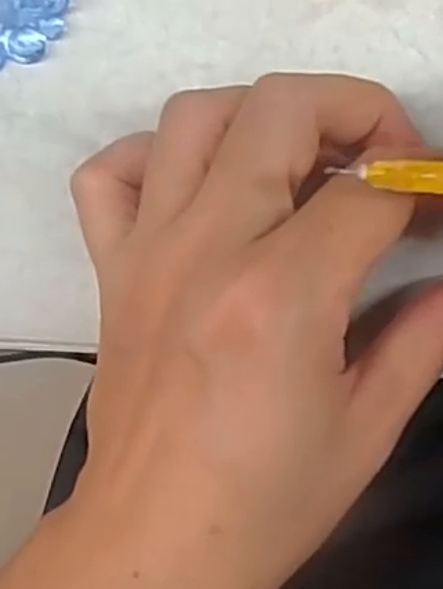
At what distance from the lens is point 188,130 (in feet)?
0.579

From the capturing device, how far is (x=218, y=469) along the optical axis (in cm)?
16.0

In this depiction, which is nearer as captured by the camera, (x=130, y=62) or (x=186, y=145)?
(x=186, y=145)

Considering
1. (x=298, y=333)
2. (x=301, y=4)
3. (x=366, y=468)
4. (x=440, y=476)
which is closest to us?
(x=298, y=333)

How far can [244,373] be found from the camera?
0.155 meters

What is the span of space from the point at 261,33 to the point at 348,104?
3.9 cm

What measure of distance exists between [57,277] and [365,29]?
0.099 m

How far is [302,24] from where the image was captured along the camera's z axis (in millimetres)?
200

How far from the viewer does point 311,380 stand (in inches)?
6.10

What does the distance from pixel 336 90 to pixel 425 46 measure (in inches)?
1.50

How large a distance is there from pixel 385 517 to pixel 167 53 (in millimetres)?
178

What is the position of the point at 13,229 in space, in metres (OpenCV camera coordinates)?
(-0.052, -0.017, 0.212)

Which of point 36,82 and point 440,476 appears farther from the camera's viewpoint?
point 440,476

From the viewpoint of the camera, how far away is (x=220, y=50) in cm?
20.2

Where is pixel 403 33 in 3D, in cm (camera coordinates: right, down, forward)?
(4.5, -6.4, 19.7)

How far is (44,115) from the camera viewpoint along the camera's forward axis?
0.209 m

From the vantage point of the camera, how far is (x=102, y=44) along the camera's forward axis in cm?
20.6

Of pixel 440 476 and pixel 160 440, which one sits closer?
pixel 160 440

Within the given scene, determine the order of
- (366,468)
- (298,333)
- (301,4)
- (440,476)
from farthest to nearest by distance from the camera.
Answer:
(440,476)
(301,4)
(366,468)
(298,333)

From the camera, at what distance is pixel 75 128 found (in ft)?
0.683

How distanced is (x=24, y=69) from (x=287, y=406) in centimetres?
11.4

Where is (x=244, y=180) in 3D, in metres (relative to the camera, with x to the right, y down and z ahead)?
(0.005, -0.024, 0.168)

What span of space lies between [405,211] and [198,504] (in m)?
0.070
